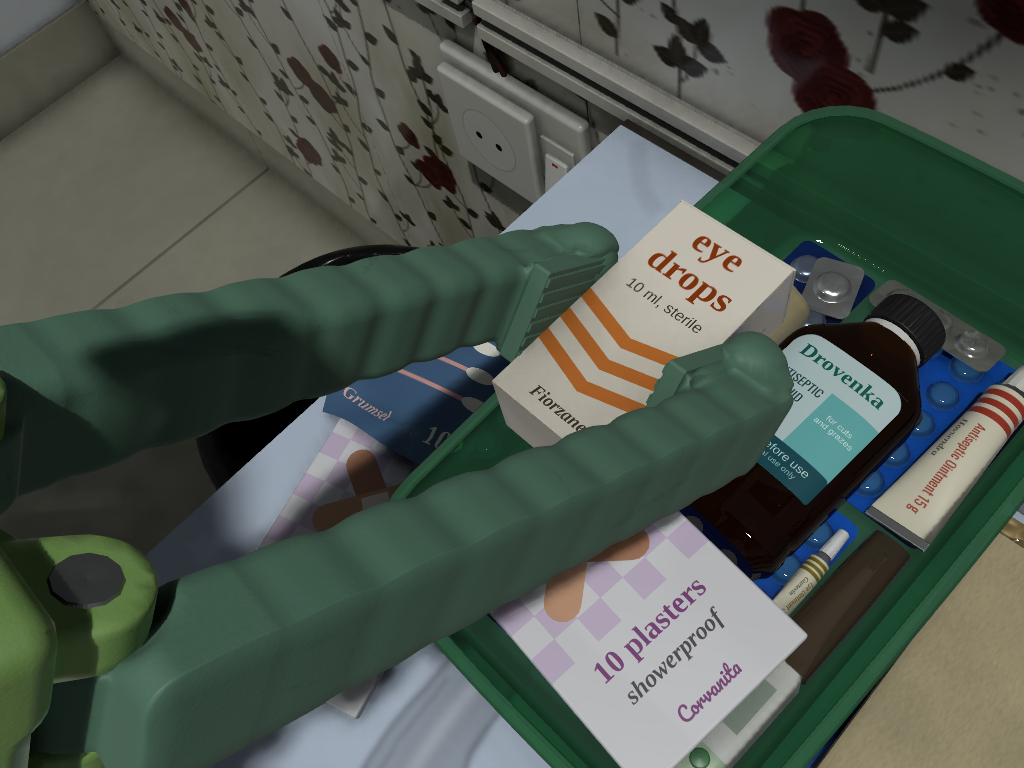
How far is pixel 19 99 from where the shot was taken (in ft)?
4.170

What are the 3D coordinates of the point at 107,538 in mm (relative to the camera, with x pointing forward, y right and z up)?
(128, -57, -22)

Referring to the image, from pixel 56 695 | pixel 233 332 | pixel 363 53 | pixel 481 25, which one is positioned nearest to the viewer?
pixel 56 695

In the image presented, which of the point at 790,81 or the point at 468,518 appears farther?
the point at 790,81

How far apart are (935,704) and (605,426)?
200 millimetres

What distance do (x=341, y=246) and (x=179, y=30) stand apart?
0.298 m

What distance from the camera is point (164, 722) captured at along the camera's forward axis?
120mm

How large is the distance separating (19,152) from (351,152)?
2.136ft

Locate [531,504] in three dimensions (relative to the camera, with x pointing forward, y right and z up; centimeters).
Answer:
(17.4, 0.4, -2.3)

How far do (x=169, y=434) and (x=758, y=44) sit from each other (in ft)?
1.046

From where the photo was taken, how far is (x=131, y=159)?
1229 millimetres

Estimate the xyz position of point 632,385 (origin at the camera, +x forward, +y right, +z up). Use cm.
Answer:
(26.2, 3.5, 0.0)

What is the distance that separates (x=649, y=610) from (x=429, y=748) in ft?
0.339

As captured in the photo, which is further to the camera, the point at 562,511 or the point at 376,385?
the point at 376,385

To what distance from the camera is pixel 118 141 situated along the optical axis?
4.102ft

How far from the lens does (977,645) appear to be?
0.327 meters

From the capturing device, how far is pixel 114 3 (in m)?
1.159

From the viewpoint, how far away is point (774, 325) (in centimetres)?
29.3

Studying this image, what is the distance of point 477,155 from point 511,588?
502 millimetres

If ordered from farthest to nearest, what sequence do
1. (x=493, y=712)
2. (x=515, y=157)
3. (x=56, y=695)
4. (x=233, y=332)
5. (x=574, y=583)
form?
(x=515, y=157) → (x=493, y=712) → (x=574, y=583) → (x=233, y=332) → (x=56, y=695)

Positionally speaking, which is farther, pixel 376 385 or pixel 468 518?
pixel 376 385

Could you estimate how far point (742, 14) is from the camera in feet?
1.288

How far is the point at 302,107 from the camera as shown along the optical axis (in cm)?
90.9
